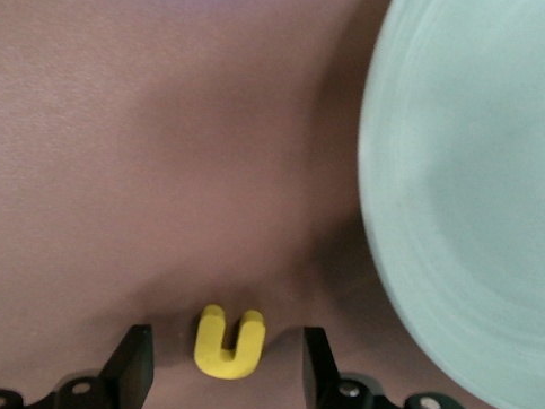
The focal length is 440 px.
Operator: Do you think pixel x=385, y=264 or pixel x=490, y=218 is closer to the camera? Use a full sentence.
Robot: Of pixel x=385, y=264 and pixel x=490, y=218, nearest the camera position is pixel x=385, y=264.
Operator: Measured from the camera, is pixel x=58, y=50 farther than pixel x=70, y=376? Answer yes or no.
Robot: no
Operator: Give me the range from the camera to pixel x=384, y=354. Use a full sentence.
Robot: Pixel x=384, y=354 is at a depth of 6.6 in.
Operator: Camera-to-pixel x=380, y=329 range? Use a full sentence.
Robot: The picture puts pixel x=380, y=329 at a depth of 6.5 in.
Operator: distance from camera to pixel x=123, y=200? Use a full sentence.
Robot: Seen from the camera, pixel x=123, y=200 lies at a depth of 5.7 in.
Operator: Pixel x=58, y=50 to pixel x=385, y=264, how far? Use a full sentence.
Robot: The distance separating pixel x=58, y=50 and pixel x=385, y=264 is roughly 4.7 in.
